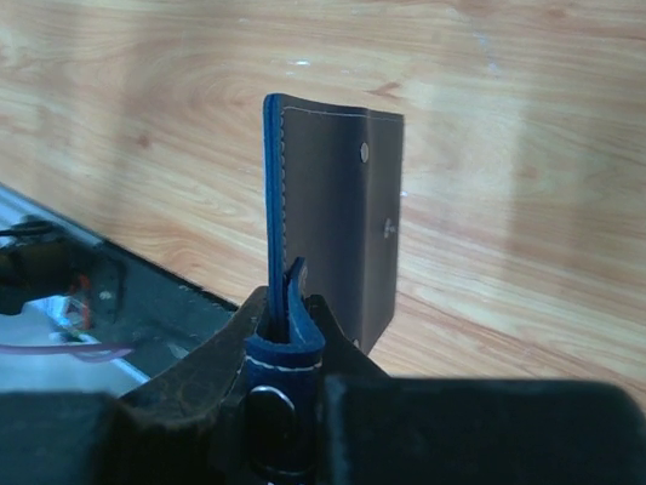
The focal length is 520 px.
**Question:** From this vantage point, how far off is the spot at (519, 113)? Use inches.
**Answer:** About 12.3in.

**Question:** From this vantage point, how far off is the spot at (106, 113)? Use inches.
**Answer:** About 20.9in.

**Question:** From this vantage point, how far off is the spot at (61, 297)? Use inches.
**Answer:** About 23.9in.

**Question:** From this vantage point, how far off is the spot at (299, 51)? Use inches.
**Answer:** About 15.4in.

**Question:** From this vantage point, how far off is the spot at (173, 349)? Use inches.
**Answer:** About 20.2in.

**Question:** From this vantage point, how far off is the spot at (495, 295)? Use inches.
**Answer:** About 13.2in.

